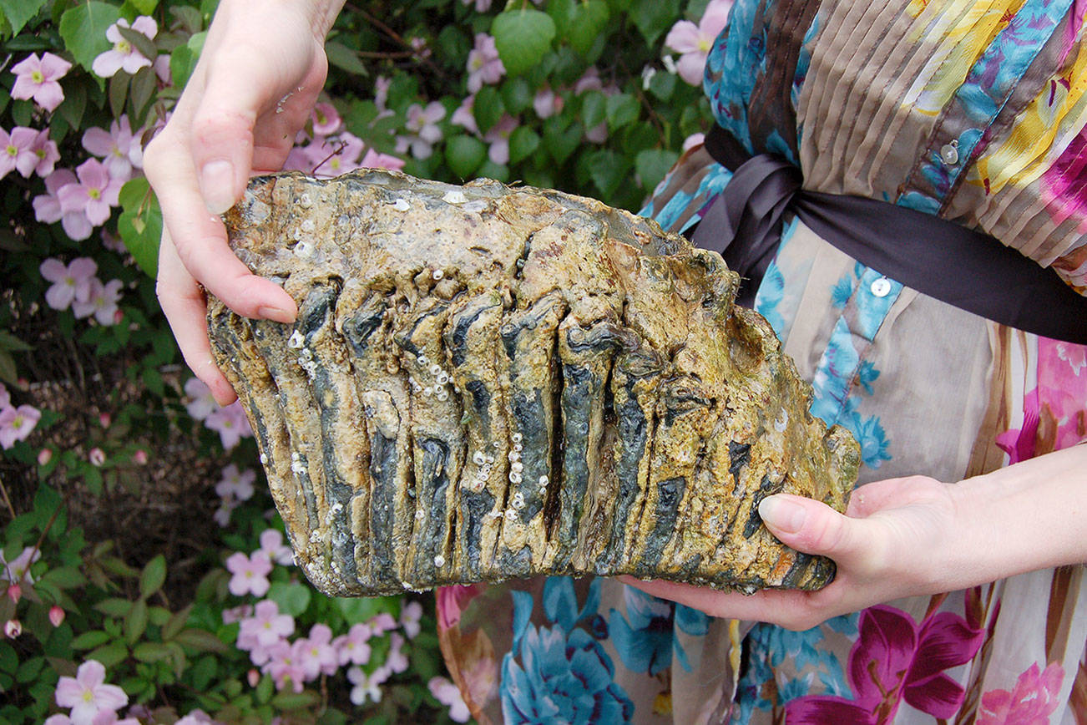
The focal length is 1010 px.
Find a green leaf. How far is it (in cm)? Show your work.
Location: (140, 224)
Opposite edges: (133, 179), (150, 276)
Apparent span = √((150 - 133)² + (276 - 179)²) = 98 px
Real span ≈ 5.0 cm
Depth = focal length · real span / apparent span = 1010 · 5.0 / 98 = 51.5 cm
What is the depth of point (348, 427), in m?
0.360
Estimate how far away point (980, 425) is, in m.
0.409
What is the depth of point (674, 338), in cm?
36.1
